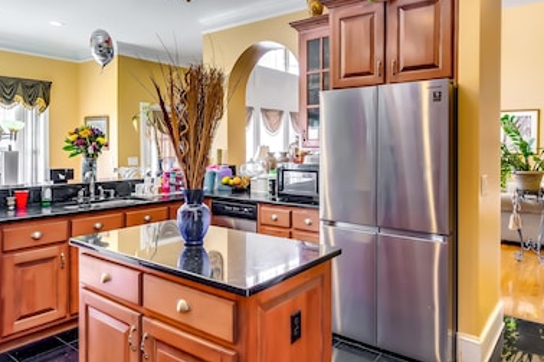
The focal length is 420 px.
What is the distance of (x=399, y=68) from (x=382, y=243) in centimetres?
119

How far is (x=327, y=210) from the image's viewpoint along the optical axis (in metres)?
3.04

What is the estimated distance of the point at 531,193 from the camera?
511 centimetres

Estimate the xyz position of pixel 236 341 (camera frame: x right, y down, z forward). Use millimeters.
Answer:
(-121, 549, 1486)

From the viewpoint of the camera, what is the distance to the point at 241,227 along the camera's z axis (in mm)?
3828

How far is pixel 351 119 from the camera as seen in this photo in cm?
287

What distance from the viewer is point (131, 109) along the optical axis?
21.1 ft

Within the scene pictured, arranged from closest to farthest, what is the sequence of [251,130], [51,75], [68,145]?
[68,145] < [51,75] < [251,130]

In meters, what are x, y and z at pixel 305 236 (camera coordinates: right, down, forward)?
(0.27, 0.44, 3.39)

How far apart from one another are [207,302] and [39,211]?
84.5 inches

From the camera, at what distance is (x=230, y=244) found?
204 centimetres

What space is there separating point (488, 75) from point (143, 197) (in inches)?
119

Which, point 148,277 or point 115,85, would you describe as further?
point 115,85

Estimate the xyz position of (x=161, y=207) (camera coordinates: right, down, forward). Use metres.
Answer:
(-0.99, 0.23, 3.82)

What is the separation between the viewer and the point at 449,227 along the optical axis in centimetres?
258

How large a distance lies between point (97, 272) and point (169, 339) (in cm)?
57

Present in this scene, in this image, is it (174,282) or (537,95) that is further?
(537,95)

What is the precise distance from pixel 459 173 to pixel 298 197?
1.33 metres

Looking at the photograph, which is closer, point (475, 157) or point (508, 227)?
point (475, 157)

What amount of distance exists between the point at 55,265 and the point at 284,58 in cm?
790

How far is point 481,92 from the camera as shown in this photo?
259cm

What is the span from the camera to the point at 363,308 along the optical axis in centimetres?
293

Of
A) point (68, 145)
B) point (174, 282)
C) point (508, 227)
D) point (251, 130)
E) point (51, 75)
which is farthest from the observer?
point (251, 130)
